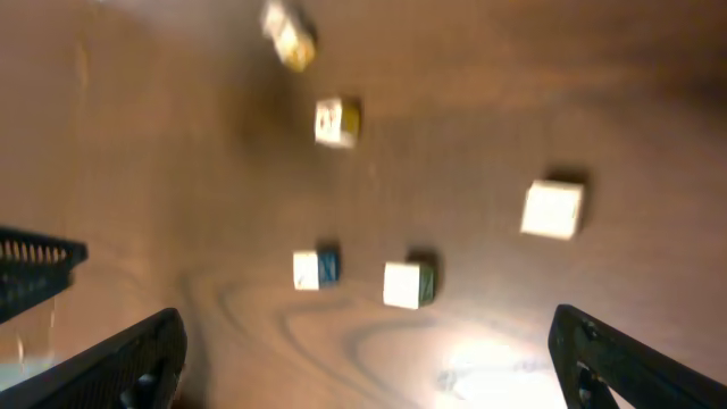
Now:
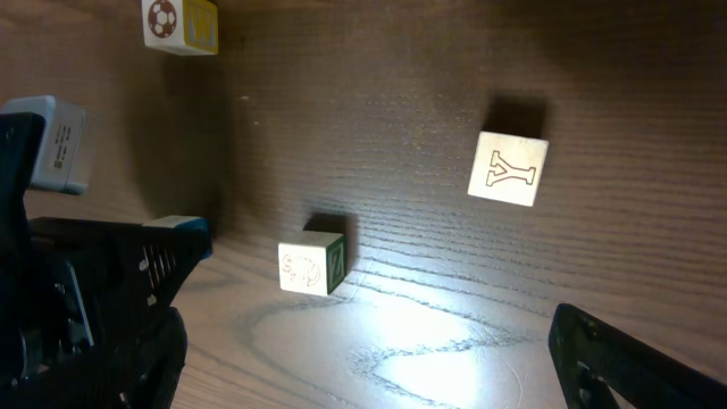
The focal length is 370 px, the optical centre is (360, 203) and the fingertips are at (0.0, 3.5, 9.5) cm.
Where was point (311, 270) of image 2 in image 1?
[407, 286]
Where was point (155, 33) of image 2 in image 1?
[322, 131]
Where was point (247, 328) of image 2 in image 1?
[353, 344]
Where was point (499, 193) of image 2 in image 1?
[544, 227]
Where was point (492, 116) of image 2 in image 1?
[547, 176]
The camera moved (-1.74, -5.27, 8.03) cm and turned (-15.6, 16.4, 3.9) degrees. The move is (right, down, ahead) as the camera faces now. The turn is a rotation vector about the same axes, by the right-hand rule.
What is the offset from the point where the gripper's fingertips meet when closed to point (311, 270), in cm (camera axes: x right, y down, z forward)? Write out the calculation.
Same point in image 1: (407, 286)
Lens distortion: small
Corrected for the turn = (407, 286) rotated by (15.6, -16.4, -3.9) degrees = (302, 184)
Disparity in y = 184 - 270 = -86 px
Pixels from centre = 184 - 203 = -19 px
Depth = (focal length * move down - pixels from centre * move ahead) / disparity = (370 * (-5.27) - (-19) * 8.03) / (-86) = (-1949.9 - (-152.57)) / (-86) = -1797.33 / (-86) = 20.9 cm
Right of the camera = (x - centre x) * depth / focal length = (311 - 360) * 20.9 / 370 = -2.8 cm
Down from the camera = (y - centre y) * depth / focal length = (270 - 203) * 20.9 / 370 = 3.8 cm
Offset = (right, down, depth) - fingertips = (-2.8, 3.8, 20.9) - (0.0, 3.5, 9.5) = (-2.8, 0.3, 11.4) cm
Is that point where the fingertips would close? no
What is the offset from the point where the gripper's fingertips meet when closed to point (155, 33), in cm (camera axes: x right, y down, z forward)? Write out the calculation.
Same point in image 1: (322, 131)
Lens distortion: small, but the point shifts too little to triangulate reliably
Depth ~ 21.3 cm
Right of the camera ~ -12.0 cm
Down from the camera ~ -9.9 cm
Offset = (right, down, depth) - fingertips = (-12.0, -9.9, 21.3) - (0.0, 3.5, 9.5) = (-12.0, -13.4, 11.8) cm
Is that point where the fingertips would close? no
